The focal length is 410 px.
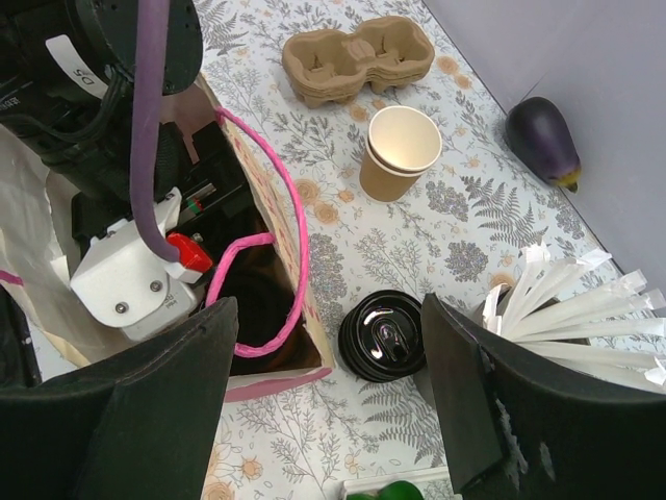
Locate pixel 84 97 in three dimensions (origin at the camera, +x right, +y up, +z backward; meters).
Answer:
(-0.112, 0.071, -0.183)

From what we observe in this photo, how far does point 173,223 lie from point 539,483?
203 millimetres

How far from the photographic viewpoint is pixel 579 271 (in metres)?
0.32

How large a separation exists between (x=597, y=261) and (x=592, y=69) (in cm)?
35.5

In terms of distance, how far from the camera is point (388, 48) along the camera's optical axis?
0.62 metres

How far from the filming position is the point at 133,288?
0.20m

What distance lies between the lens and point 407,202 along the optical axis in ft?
1.83

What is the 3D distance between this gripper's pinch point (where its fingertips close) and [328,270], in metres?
0.35

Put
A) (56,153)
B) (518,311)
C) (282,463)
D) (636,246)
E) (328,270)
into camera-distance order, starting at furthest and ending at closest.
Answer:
(636,246), (328,270), (282,463), (518,311), (56,153)

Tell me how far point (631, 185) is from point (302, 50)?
1.590 ft

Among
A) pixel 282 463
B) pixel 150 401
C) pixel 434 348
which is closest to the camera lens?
pixel 150 401

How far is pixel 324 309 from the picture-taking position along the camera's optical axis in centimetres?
47.8

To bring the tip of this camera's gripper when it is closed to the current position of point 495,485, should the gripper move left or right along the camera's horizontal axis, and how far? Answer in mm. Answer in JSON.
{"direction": "right", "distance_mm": 35}

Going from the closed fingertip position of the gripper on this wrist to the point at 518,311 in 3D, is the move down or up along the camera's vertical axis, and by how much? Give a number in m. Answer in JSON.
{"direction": "down", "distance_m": 0.031}

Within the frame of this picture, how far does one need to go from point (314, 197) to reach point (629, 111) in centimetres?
41.7

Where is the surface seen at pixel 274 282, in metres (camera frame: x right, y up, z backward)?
(-0.052, -0.025, -0.358)

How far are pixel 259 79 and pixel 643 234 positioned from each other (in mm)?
580

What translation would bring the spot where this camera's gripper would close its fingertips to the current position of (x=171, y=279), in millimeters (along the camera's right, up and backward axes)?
(-78, 7, -51)

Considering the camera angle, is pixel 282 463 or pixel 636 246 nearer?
pixel 282 463

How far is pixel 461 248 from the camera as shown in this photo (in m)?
0.54

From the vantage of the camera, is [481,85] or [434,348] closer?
[434,348]

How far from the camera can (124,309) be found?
0.20 m

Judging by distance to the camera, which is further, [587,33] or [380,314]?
[587,33]

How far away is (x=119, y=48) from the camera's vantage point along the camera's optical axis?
15.0 centimetres

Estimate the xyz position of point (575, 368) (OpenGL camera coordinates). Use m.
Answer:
(0.210, -0.098, -0.350)

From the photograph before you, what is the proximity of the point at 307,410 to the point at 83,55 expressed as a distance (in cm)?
37.3

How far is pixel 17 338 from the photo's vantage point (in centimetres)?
41.1
